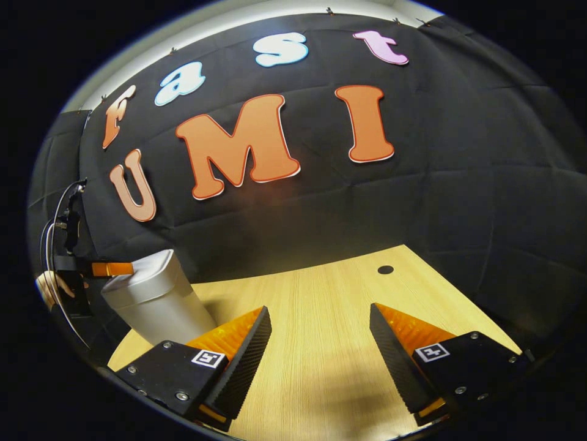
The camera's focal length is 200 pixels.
Query: What's the distance between the spot at pixel x=353, y=231 and the spot at pixel x=402, y=256?
(A) 5in
(B) 3in
(C) 8in
Result: (C) 8in
Query: Pick the farther one: the spot at pixel x=222, y=101 or the spot at pixel x=402, y=256.
(A) the spot at pixel x=402, y=256
(B) the spot at pixel x=222, y=101
Result: (A) the spot at pixel x=402, y=256
Query: Distance between the spot at pixel x=458, y=163 and the spot at pixel x=198, y=253 please
(A) 82in
(B) 42in
(C) 22in
Result: (B) 42in
Query: Checking: how far is the spot at pixel x=353, y=231 from my camera right now?
(A) 51in
(B) 100in
(C) 26in
(D) 197in
Result: (C) 26in
Query: How far is the spot at pixel x=318, y=231 from me, looking through this camera?
(A) 53in
(B) 26in
Result: (B) 26in
